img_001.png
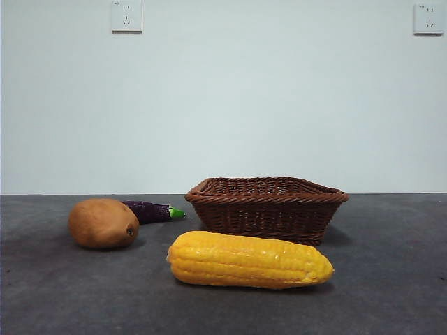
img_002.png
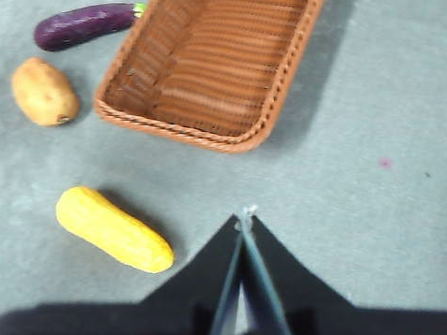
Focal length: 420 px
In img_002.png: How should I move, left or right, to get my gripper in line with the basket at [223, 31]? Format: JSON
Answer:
{"result": "left"}
